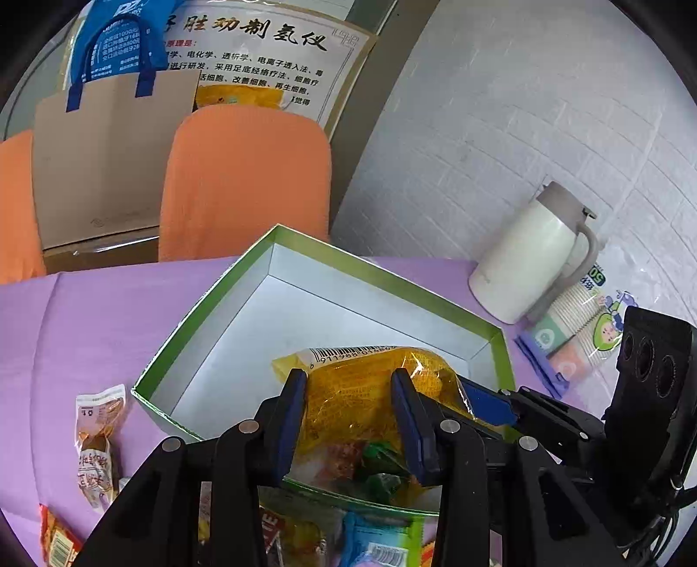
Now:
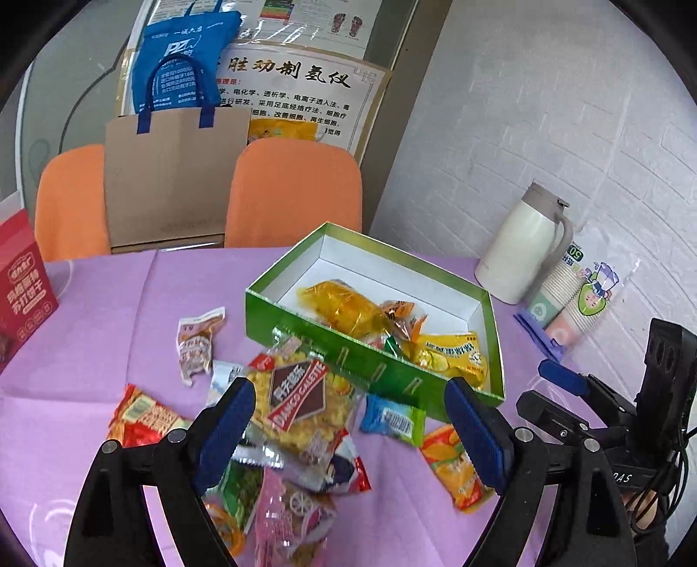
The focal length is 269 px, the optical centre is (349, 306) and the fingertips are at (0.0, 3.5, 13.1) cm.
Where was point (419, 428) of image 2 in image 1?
[415, 552]
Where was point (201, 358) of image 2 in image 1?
[100, 489]
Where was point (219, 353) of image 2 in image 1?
[127, 458]
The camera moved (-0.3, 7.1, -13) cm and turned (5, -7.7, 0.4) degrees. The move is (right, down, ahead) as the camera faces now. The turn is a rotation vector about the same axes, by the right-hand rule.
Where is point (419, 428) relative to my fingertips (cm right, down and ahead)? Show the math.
Match in image 1: (415, 552)
Lens distortion: too large to triangulate
Estimated depth ≈ 23.7 cm
Right of the camera ≈ 6.7 cm
Down from the camera ≈ 11.9 cm
From the fingertips = (right, down, depth) - fingertips = (6.7, 11.9, 23.7) - (0.0, 3.5, 13.1) = (6.7, 8.4, 10.6) cm
Between the fingers? no
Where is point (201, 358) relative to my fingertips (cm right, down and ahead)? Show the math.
Match in image 1: (100, 489)
Lens distortion: too large to triangulate
Estimated depth ≈ 22.2 cm
Right of the camera ≈ -13.9 cm
Down from the camera ≈ 4.9 cm
From the fingertips = (right, down, depth) - fingertips = (-13.9, 4.9, 22.2) - (0.0, 3.5, 13.1) = (-13.9, 1.4, 9.1) cm
Between the fingers? no
